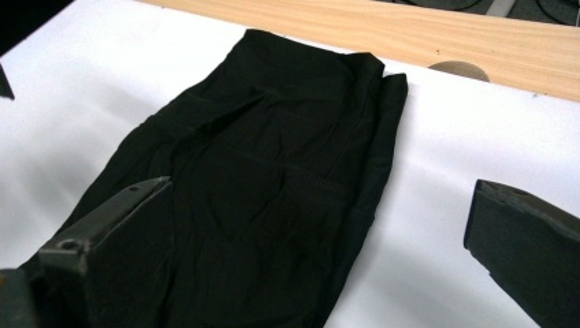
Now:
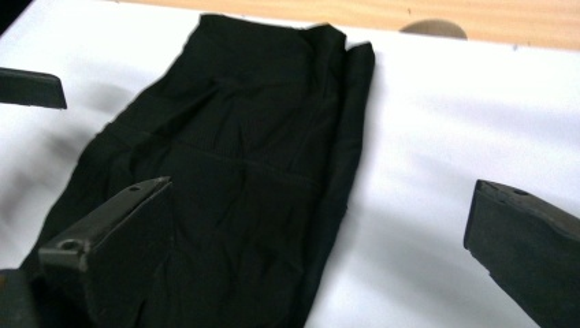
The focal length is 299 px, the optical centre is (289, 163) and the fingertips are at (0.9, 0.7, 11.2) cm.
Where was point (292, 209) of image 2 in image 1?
[326, 213]
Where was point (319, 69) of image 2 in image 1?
[359, 91]
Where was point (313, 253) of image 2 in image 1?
[342, 254]
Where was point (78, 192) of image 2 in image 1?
[117, 175]
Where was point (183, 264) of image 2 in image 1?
[215, 253]
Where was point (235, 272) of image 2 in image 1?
[267, 265]
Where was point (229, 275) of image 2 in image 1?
[259, 267]
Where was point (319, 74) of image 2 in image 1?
[358, 96]
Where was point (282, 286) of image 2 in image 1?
[310, 282]
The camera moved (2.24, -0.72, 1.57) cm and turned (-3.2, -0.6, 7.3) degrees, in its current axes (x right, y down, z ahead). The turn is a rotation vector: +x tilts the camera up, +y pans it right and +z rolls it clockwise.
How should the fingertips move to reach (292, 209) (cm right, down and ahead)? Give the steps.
In image 1: (326, 213)
Lens distortion: small
Without the rotation = (326, 213) rotated by (3.2, 0.6, -7.3) degrees = (334, 191)
Disparity in x = 334 - 292 = 42 px
Pixels from centre = 334 - 289 = 45 px
Depth = (focal length · move right - pixels from centre · move ahead) / disparity = (299 · 2.24 - 45 · 1.57) / 42 = (669.76 - 70.65) / 42 = 599.11 / 42 = 14.3 cm
Right of the camera = (x - centre x) · depth / focal length = (292 - 289) · 14.3 / 299 = 0.1 cm
Down from the camera = (y - centre y) · depth / focal length = (209 - 163) · 14.3 / 299 = 2.2 cm
From the fingertips = (right, down, depth) - fingertips = (0.1, 2.2, 14.3) - (0.9, 0.7, 11.2) = (-0.8, 1.5, 3.1) cm
Between the fingers? no
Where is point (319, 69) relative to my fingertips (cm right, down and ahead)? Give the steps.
In image 1: (359, 91)
Lens distortion: small
Without the rotation = (359, 91) rotated by (3.2, 0.6, -7.3) degrees = (352, 64)
Disparity in x = 352 - 319 = 33 px
Pixels from centre = 352 - 289 = 63 px
Depth = (focal length · move right - pixels from centre · move ahead) / disparity = (299 · 2.24 - 63 · 1.57) / 33 = (669.76 - 98.91) / 33 = 570.85 / 33 = 17.3 cm
Right of the camera = (x - centre x) · depth / focal length = (319 - 289) · 17.3 / 299 = 1.7 cm
Down from the camera = (y - centre y) · depth / focal length = (69 - 163) · 17.3 / 299 = -5.4 cm
From the fingertips = (right, down, depth) - fingertips = (1.7, -5.4, 17.3) - (0.9, 0.7, 11.2) = (0.8, -6.1, 6.1) cm
Between the fingers? no
